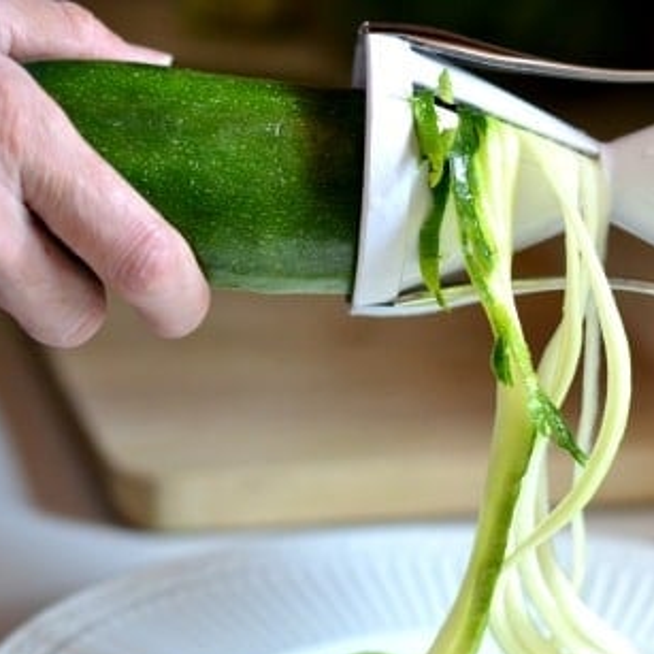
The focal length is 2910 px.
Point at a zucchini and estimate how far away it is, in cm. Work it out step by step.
Position in the image: (233, 167)
Opposite edges: (33, 64), (356, 235)
Apparent size = √((356 − 33)² + (235 − 64)²) = 365 px
True size ≈ 9.6 cm
Distance from the camera = focal length × true size / apparent size = 2910 × 9.6 / 365 = 76.5 cm
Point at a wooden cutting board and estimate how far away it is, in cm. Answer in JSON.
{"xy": [335, 420], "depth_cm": 106.5}
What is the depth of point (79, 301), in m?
0.75
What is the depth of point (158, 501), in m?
1.00
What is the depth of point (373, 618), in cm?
91.5
